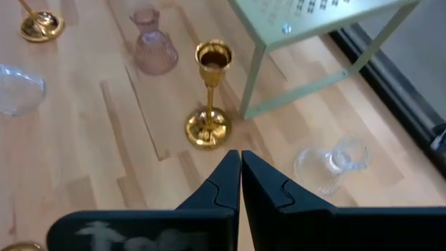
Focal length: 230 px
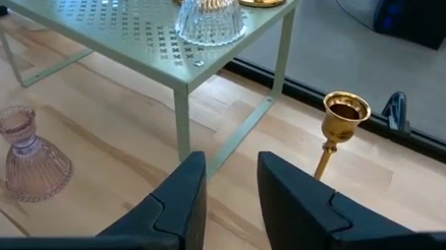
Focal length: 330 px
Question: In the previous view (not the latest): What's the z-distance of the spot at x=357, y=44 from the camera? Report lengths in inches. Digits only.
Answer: 15.6

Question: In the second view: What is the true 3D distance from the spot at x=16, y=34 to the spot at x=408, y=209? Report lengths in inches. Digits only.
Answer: 26.4

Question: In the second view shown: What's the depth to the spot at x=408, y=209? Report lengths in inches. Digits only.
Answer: 14.7

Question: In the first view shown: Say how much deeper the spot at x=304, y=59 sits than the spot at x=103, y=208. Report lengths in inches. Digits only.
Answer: 4.6

